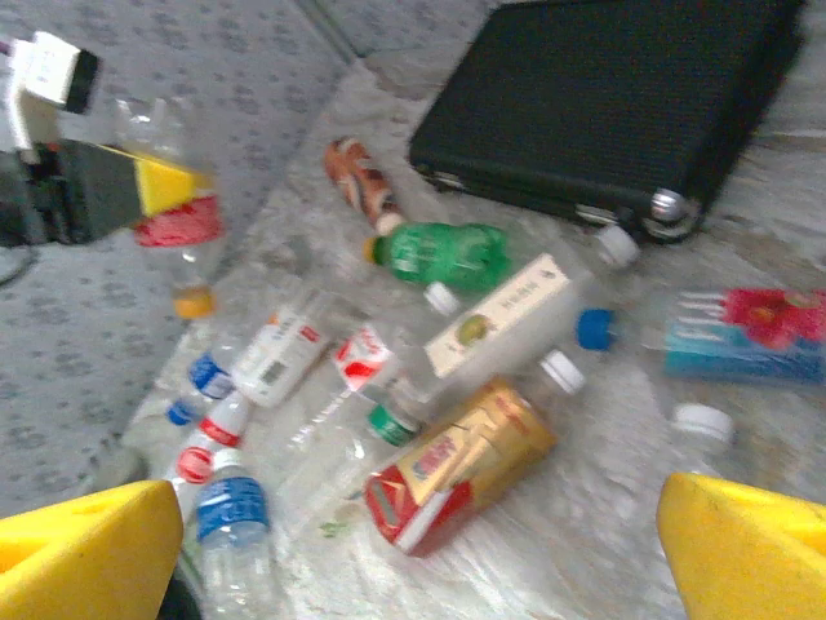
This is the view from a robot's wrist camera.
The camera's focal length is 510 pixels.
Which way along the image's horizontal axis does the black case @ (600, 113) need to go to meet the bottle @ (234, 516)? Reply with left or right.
left
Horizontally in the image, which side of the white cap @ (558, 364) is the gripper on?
left
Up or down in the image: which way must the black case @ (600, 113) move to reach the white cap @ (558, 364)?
down
